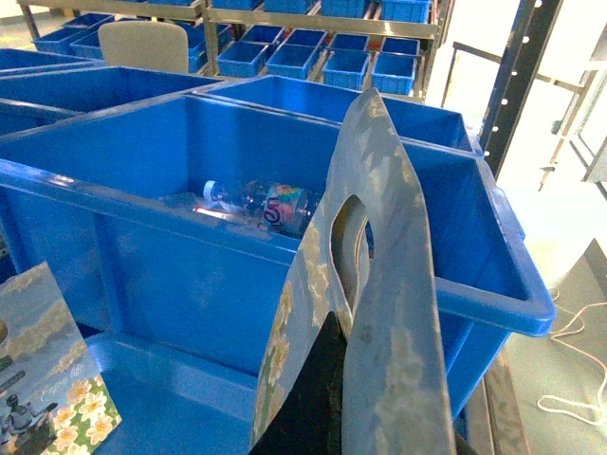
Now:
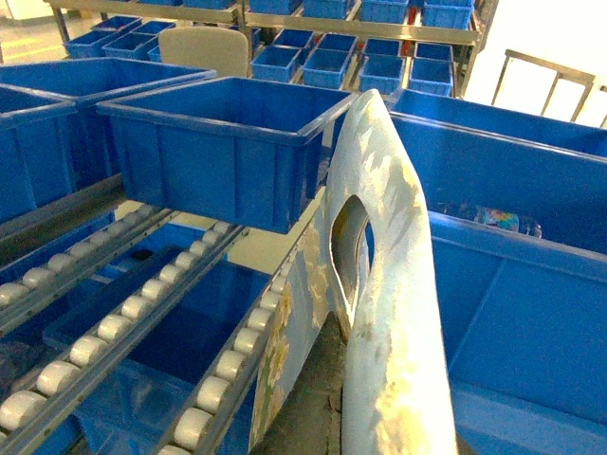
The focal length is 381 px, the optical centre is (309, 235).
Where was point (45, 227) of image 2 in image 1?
out of view
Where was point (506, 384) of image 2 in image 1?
[179, 342]
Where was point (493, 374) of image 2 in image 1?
[165, 333]
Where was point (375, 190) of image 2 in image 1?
moved
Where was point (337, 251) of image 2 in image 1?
moved
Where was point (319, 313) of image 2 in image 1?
moved
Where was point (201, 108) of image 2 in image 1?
[77, 96]
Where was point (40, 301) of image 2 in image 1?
out of view
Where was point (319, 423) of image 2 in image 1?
on the gripper
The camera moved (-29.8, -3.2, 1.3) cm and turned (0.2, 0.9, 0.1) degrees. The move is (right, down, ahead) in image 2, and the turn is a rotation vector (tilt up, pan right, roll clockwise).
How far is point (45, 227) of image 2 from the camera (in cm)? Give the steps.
In image 1: out of view, so can't triangulate
Depth ≈ 57.0 cm
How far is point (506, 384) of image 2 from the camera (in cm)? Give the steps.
In image 1: (179, 342)
Lens distortion: small
Corrected for the turn = (179, 342) rotated by (-0.2, -0.9, -0.1) degrees = (172, 344)
Parallax in x = 172 - 506 = -334 px
Pixels from centre = 172 - 309 = -137 px
Depth = (focal length × move right - pixels from centre × move ahead) / parallax = (381 × (-29.8) - (-137) × 1.3) / (-334) = (-11353.8 - (-178.1)) / (-334) = -11175.7 / (-334) = 33.5 cm
